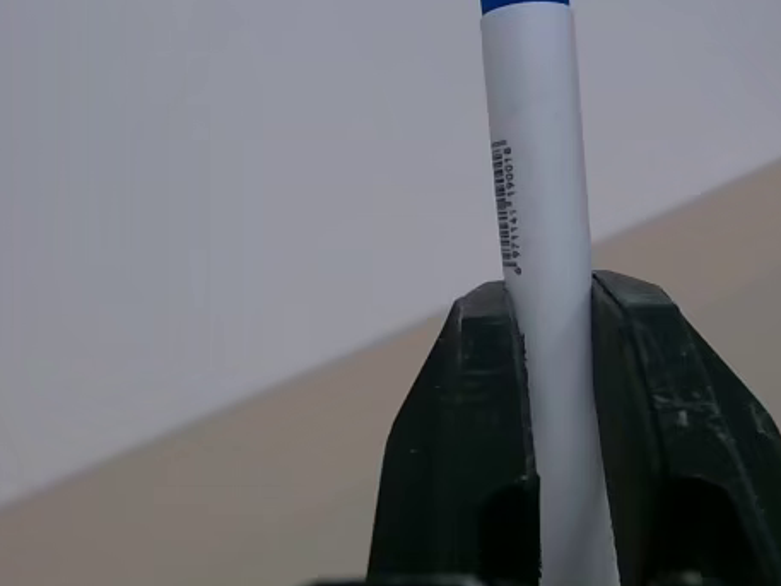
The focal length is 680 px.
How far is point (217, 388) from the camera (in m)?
0.547
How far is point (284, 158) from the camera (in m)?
0.541
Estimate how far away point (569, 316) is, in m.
0.091
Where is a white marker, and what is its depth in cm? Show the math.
Location: (528, 50)
Opposite edges: (507, 285), (590, 278)
Span in pixels = sqrt((590 - 507)^2 + (285 - 278)^2) = 83 px
Physical span: about 1.2 cm
Depth = focal length * physical span / span in pixels = 680 * 1.2 / 83 = 9.8 cm
